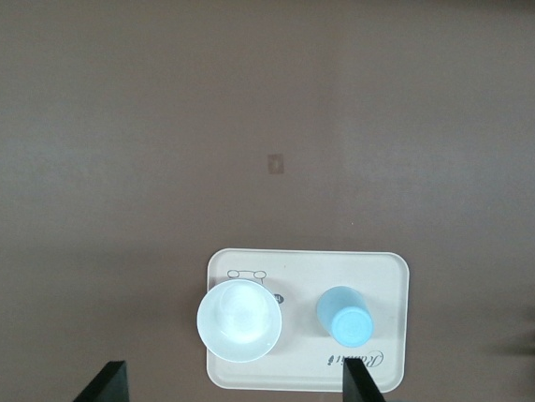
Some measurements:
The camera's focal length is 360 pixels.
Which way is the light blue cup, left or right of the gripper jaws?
Right
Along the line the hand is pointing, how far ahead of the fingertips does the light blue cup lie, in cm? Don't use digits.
Thirty centimetres
